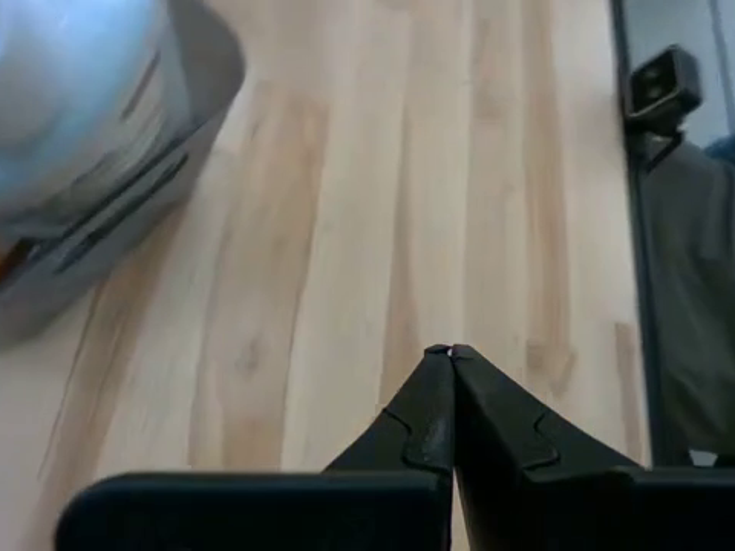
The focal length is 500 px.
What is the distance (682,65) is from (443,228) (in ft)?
0.751

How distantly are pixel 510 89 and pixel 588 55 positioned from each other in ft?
0.346

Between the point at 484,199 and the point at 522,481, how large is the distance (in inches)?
10.33

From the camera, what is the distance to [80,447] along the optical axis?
194 mm

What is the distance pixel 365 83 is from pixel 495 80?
103 millimetres

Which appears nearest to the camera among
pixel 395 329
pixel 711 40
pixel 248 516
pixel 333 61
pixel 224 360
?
pixel 248 516

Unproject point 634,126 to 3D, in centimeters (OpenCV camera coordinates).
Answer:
(20.7, -11.6, 36.9)

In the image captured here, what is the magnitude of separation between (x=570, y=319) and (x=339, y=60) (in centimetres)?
21.1

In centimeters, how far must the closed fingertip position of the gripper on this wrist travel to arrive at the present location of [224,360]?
14.0

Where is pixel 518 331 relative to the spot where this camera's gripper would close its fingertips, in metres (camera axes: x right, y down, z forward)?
(0.070, 0.012, 0.176)

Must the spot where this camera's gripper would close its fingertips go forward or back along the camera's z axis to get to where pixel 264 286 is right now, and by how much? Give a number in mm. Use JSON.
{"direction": "forward", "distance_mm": 130}

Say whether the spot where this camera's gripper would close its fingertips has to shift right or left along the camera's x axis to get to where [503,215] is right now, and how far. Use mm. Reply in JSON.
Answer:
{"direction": "right", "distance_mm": 67}

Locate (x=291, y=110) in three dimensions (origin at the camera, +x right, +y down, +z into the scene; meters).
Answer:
(-0.040, -0.089, 0.272)

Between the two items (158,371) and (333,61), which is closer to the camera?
(158,371)

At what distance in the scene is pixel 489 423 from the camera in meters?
0.070

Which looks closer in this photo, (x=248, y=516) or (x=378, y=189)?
(x=248, y=516)

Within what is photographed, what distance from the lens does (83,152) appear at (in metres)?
0.164

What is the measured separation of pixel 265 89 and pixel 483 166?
5.43 inches

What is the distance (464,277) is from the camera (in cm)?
28.1

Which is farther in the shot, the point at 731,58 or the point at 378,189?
the point at 731,58

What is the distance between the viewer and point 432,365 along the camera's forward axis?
3.68 inches

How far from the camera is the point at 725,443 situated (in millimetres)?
638

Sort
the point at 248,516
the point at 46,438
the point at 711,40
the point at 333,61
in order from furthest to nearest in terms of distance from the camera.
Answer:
the point at 711,40 → the point at 333,61 → the point at 46,438 → the point at 248,516

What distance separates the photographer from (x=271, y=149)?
261mm

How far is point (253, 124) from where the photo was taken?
0.261 m

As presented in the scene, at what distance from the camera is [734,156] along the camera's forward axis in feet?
2.517

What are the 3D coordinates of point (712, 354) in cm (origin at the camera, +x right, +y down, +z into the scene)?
(45.9, 10.5, 62.1)
